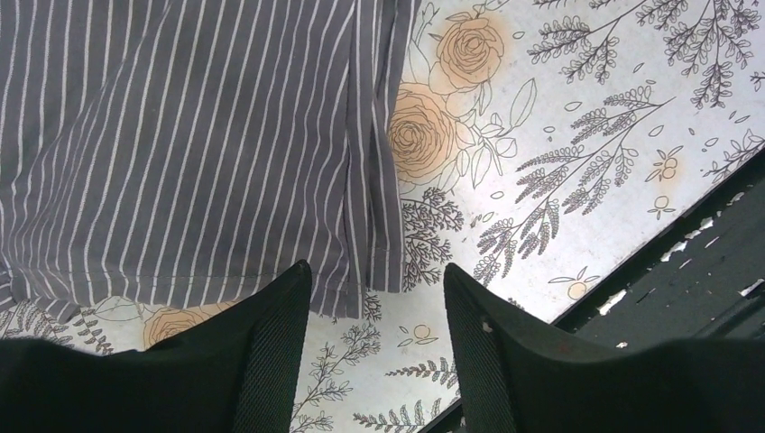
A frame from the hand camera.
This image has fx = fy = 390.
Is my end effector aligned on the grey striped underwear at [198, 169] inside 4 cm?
no
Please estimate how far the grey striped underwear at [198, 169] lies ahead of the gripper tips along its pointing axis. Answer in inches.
about 1.6 in
